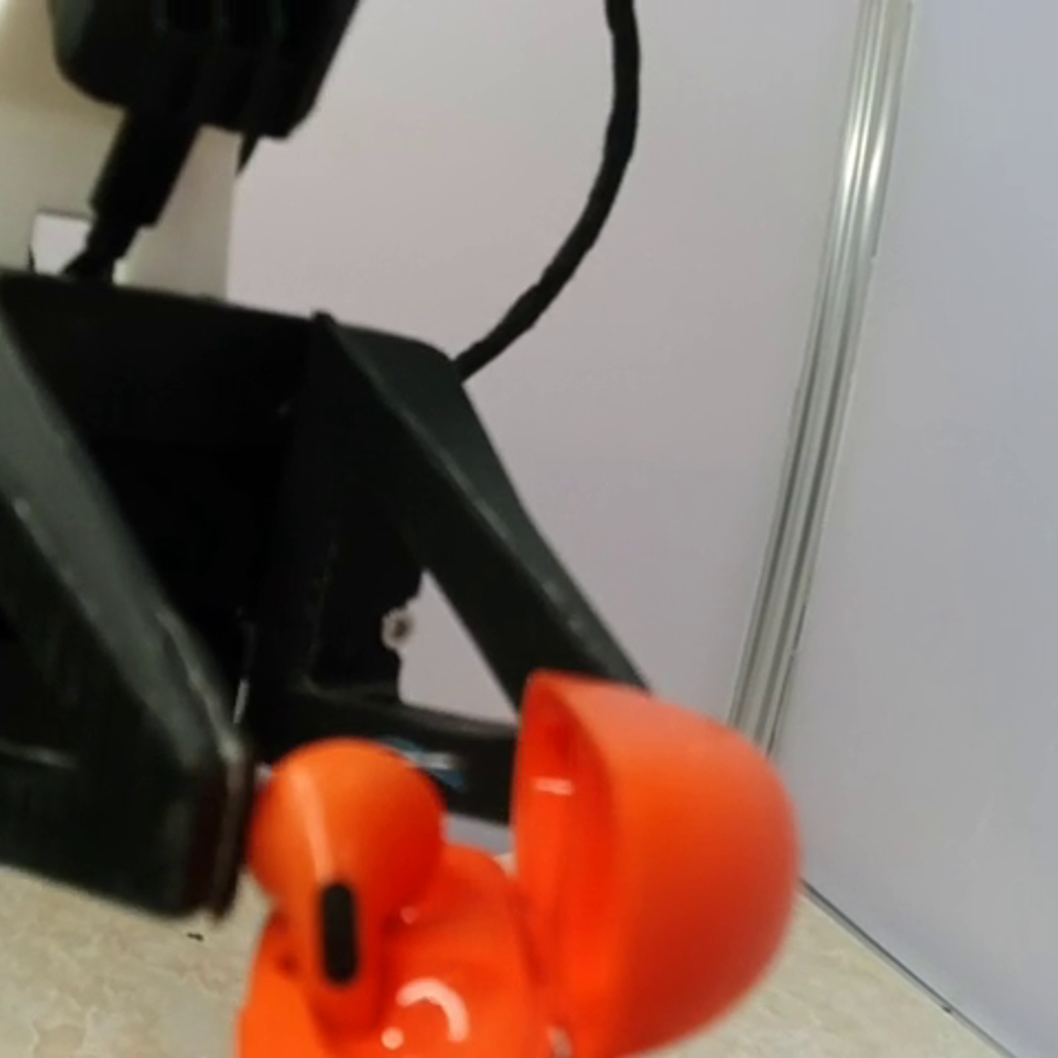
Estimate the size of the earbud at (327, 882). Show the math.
Real size: about 1.8 cm
Edge pixels: (295, 965), (381, 747)
Size in the image = sqrt((381 - 295)^2 + (965 - 747)^2) = 234 px
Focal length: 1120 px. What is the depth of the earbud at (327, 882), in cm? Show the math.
Depth = focal length * real size / size in the image = 1120 * 1.8 / 234 = 8.6 cm
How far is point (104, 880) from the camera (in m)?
0.090
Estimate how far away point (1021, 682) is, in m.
0.703
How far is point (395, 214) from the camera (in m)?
0.751
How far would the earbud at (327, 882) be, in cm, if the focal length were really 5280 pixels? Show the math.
Depth = focal length * real size / size in the image = 5280 * 1.8 / 234 = 40.6 cm
